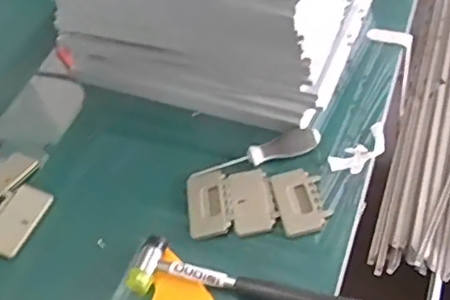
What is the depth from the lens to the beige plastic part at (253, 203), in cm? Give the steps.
Edge pixels: (244, 171), (256, 234)
True size across the line of sight ≈ 7.4 cm
Size in the image = √((256 - 244)² + (234 - 171)²) = 64 px
Focal length ≈ 600 px
Distance = focal length · true size / size in the image = 600 · 7.4 / 64 = 69.4 cm
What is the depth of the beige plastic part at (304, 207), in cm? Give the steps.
Edge pixels: (293, 170), (311, 234)
True size across the line of sight ≈ 7.6 cm
Size in the image = √((311 - 293)² + (234 - 170)²) = 66 px
Distance = focal length · true size / size in the image = 600 · 7.6 / 66 = 69.1 cm
